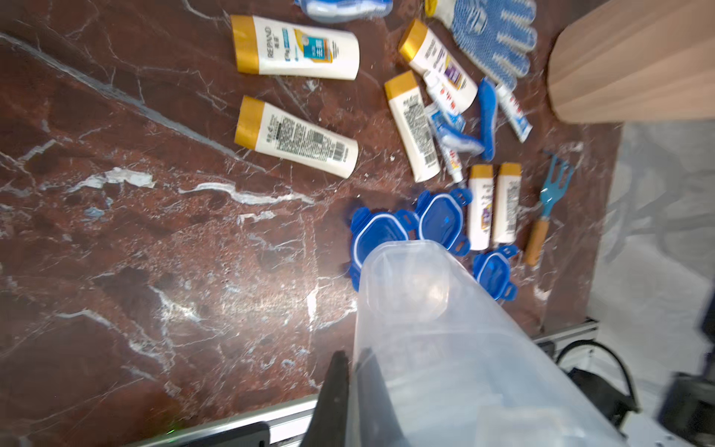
Input: What's the depth of the spot at <501, 214> in this frame in cm? Leave out the unit.
Output: 39.8
Input: What's the depth of the spot at <173, 264> in this frame in cm? Leave out the unit.
Output: 23.3
Input: What's the depth of the spot at <162, 301> in this frame in cm? Leave out the unit.
Output: 23.3
Input: What's the depth of the spot at <216, 177> in this frame in cm? Leave out the unit.
Output: 23.9
Input: What's the depth of the spot at <496, 119> in this frame in cm? Leave out the unit.
Output: 39.5
